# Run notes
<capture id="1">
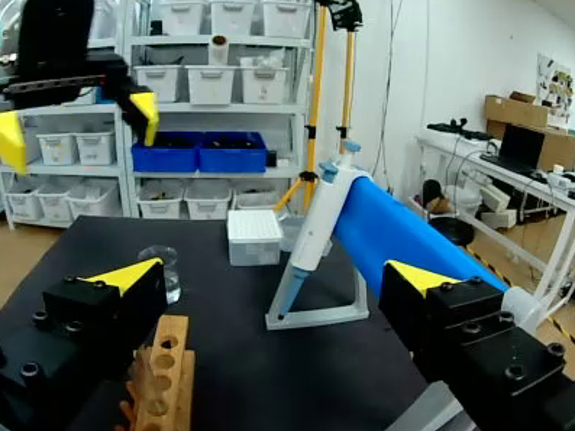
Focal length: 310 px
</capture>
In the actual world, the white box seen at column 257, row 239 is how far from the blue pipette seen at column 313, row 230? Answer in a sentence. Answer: Taking depth into account, the white box seen at column 257, row 239 and the blue pipette seen at column 313, row 230 are 0.29 m apart.
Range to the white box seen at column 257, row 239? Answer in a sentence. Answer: The white box seen at column 257, row 239 is at a depth of 0.59 m.
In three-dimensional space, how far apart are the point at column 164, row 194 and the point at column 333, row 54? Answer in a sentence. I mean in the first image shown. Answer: distance from the point at column 164, row 194 to the point at column 333, row 54 is roughly 1.70 m
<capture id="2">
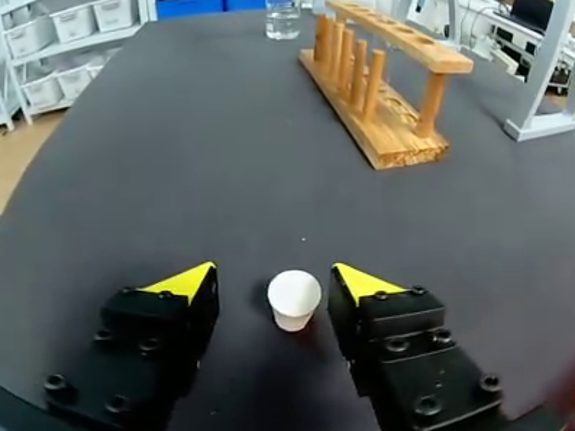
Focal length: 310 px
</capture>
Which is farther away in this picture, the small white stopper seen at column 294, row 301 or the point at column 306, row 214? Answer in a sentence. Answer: As for the small white stopper seen at column 294, row 301 and the point at column 306, row 214, the farther away is the point at column 306, row 214.
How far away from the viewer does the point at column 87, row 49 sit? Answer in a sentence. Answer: From the viewpoint of this photo, the point at column 87, row 49 is 1.70 m away.
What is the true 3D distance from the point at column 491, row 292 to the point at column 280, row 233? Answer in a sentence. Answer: Measured in 3D, the distance from the point at column 491, row 292 to the point at column 280, row 233 is 0.13 m.
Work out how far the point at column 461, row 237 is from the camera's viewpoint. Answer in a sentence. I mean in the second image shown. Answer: The depth of the point at column 461, row 237 is 0.17 m.
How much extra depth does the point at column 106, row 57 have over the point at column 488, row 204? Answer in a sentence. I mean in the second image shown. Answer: Depth-wise, the point at column 106, row 57 exceeds the point at column 488, row 204 by 1.44 m.
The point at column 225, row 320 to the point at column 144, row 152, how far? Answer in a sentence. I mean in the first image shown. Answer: Measured point to point, the point at column 225, row 320 and the point at column 144, row 152 are 1.52 m apart.
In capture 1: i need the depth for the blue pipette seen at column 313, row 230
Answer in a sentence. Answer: The camera is separated from the blue pipette seen at column 313, row 230 by 0.31 m.
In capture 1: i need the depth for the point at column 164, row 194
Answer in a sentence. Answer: From where the picture was taken, the point at column 164, row 194 is about 2.12 m away.
